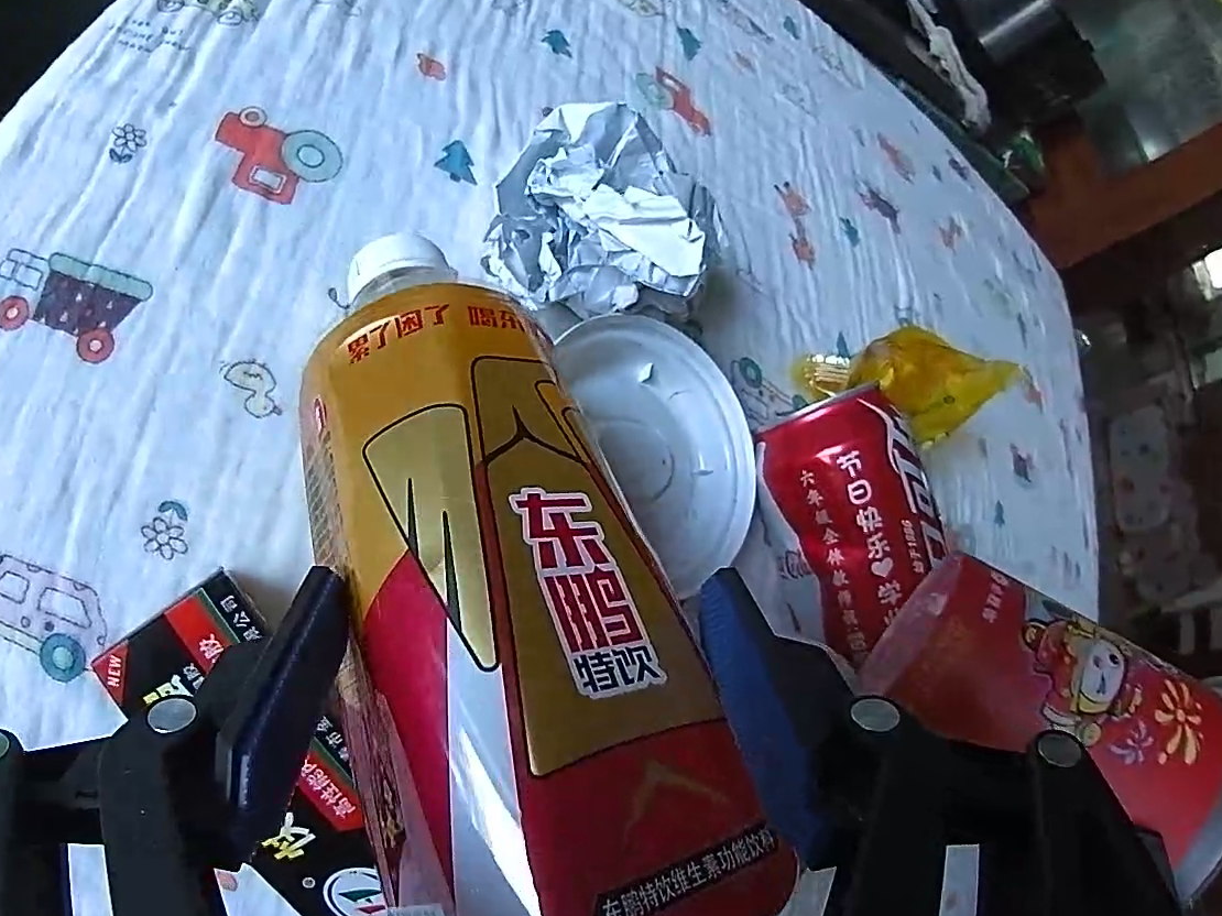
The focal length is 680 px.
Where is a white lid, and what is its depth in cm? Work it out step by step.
Pixel: (663, 416)
Opposite edges: (609, 315), (737, 555)
Span in pixels = sqrt((737 - 609)^2 + (555 - 315)^2) = 272 px
Real span ≈ 9.6 cm
Depth = focal length * real span / span in pixels = 680 * 9.6 / 272 = 24.0 cm
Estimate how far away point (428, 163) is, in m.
0.235
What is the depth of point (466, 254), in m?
0.230
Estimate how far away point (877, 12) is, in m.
0.616
